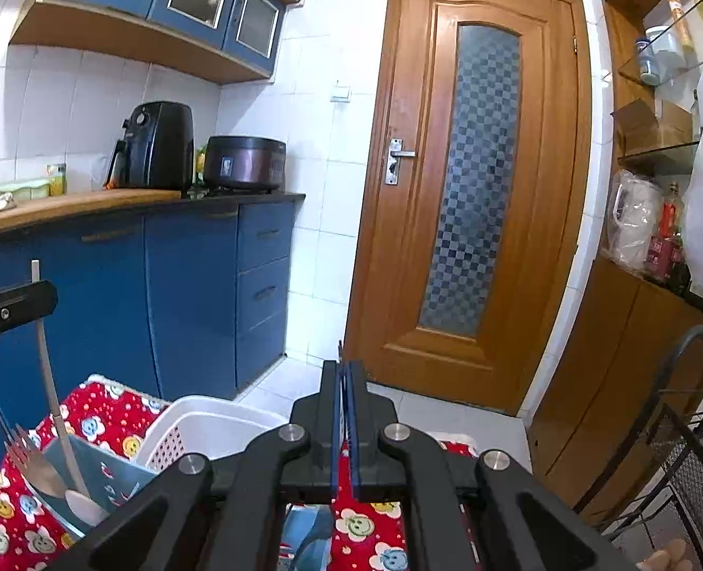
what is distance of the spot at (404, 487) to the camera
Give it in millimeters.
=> 64 mm
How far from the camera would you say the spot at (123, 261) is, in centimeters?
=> 58.1 cm
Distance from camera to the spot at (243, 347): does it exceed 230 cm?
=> no
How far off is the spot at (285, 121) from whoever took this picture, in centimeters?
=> 125.8 cm
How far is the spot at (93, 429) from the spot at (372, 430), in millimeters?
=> 411 mm
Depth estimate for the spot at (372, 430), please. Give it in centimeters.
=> 8.1 cm
